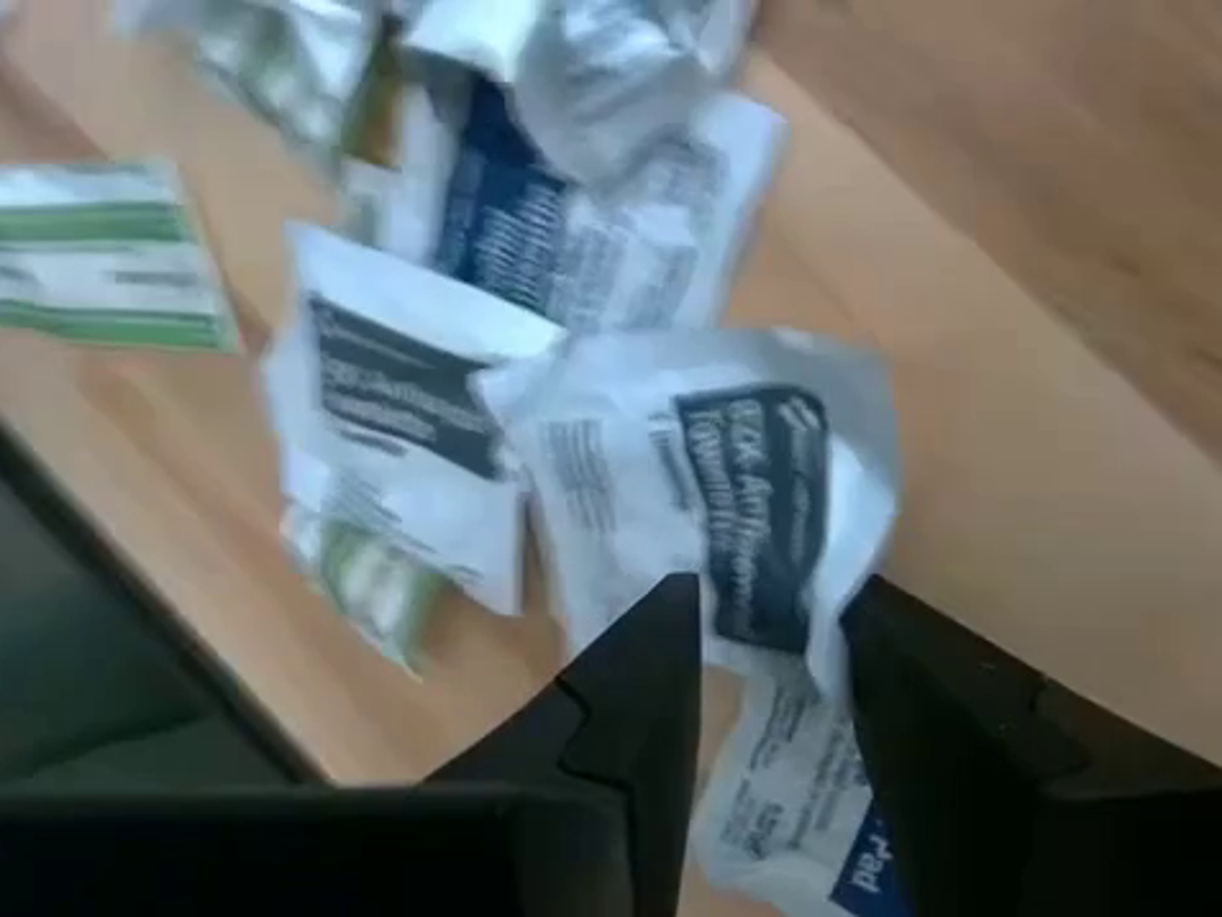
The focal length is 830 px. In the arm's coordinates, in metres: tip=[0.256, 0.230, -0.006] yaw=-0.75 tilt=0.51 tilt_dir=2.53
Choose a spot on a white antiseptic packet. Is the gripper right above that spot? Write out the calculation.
White antiseptic packet: at (787, 841)
Spot straight below the gripper: (785, 602)
Gap right in the image ≈ 0.004 m
Gap up in the image ≈ -0.036 m
Image right, in the arm's axes = (cos(yaw), sin(yaw)) = (cos(-0.75), sin(-0.75)) = (0.732, -0.682)
Image up, in the arm's axes = (-sin(yaw), cos(yaw)) = (0.682, 0.732)
Move = gap right × image right + gap up × image up = 0.004 × (0.732, -0.682) + (-0.036) × (0.682, 0.732) = (-0.022, -0.029) m
Goal = tip + move = (0.256, 0.230) + (-0.022, -0.029) = (0.234, 0.201) m
Distance to move = √((-0.022)² + (-0.029)²) = 0.036 m
Lined up (within 0.02 m)? 0.036 ≥ 0.02, so no
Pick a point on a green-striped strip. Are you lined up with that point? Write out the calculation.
Green-striped strip: at (144, 221)
Spot straight below the gripper: (785, 602)
Gap right in the image ≈ -0.122 m
Gap up in the image ≈ 0.041 m
Image right, in the arm's axes = (cos(yaw), sin(yaw)) = (cos(-0.75), sin(-0.75)) = (0.732, -0.682)
Image up, in the arm's axes = (-sin(yaw), cos(yaw)) = (0.682, 0.732)
Move = gap right × image right + gap up × image up = -0.122 × (0.732, -0.682) + 0.041 × (0.682, 0.732) = (-0.061, 0.113) m
Goal = tip + move = (0.256, 0.230) + (-0.061, 0.113) = (0.195, 0.343) m
Distance to move = √((-0.061)² + 0.113²) = 0.128 m
Lined up (within 0.02 m)? 0.128 ≥ 0.02, so no
